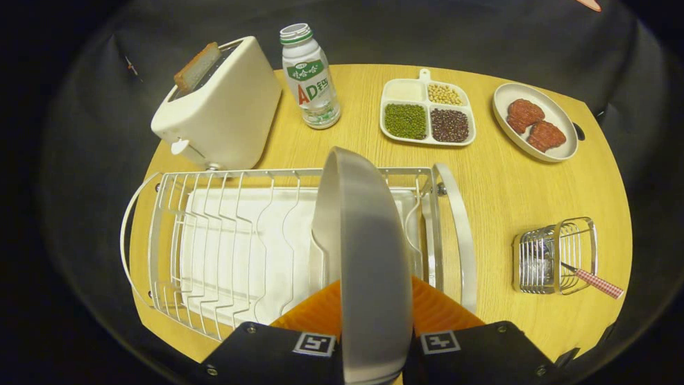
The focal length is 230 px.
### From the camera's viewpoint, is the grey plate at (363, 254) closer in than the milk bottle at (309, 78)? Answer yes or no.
Yes.

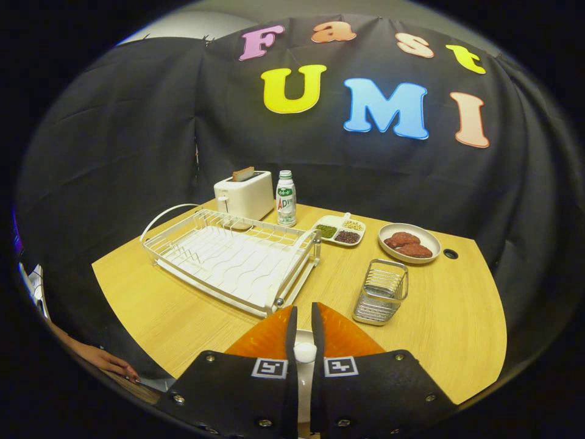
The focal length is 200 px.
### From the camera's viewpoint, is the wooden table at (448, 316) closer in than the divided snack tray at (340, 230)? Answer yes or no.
Yes.

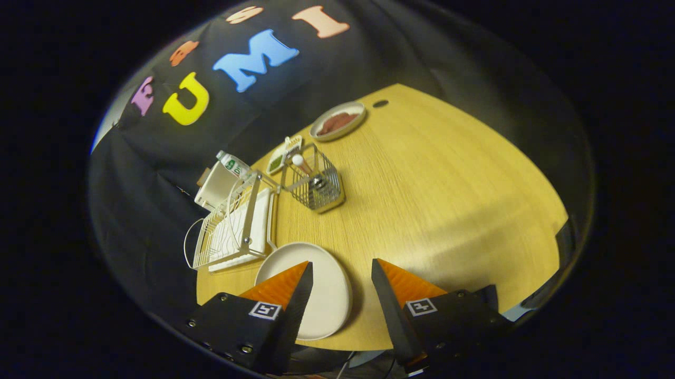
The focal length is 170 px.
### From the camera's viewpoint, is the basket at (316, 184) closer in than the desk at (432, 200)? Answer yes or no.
No.

